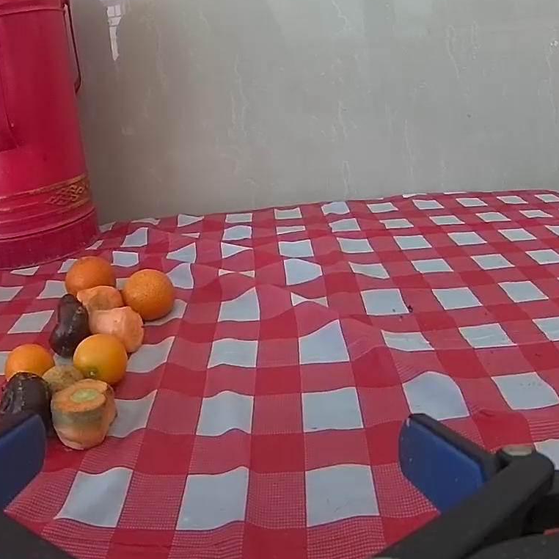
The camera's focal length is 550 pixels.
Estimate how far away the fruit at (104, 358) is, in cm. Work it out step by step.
Real size ≈ 3.1 cm
Opposite edges: (74, 350), (126, 364)
Size in the image = √((126 - 74)² + (364 - 350)²) = 54 px
Distance from the camera = focal length × real size / size in the image = 550 × 3.1 / 54 = 31.6 cm
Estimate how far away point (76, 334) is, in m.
0.344
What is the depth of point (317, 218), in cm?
58.4
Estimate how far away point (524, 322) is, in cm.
32.7
